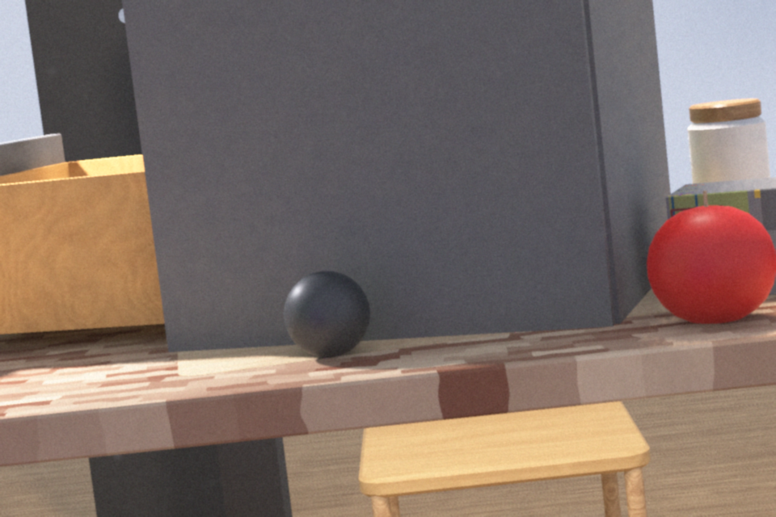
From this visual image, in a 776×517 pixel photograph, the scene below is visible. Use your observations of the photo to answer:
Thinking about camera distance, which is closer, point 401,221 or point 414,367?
point 414,367

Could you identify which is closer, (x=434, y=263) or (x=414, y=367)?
(x=414, y=367)

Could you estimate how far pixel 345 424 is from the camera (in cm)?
101.5

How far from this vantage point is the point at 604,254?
109.0cm

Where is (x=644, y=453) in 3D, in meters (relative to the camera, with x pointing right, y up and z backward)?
(0.381, -0.290, -2.489)

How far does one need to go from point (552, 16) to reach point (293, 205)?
0.221 metres

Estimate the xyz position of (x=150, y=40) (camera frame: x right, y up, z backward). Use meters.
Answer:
(-0.165, 0.151, -1.163)

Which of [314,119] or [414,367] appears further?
[314,119]

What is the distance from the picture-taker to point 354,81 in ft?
3.684

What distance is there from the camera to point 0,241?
1.253 metres

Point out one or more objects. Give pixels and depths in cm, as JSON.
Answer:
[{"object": "ball", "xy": [326, 313], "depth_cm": 107.2}]

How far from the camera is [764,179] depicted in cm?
119.6

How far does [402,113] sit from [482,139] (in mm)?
57

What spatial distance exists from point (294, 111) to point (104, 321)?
0.751ft

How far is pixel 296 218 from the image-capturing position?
1.150m

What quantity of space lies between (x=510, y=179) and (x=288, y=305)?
6.60 inches

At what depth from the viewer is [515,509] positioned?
3.889m

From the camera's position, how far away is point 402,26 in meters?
1.107
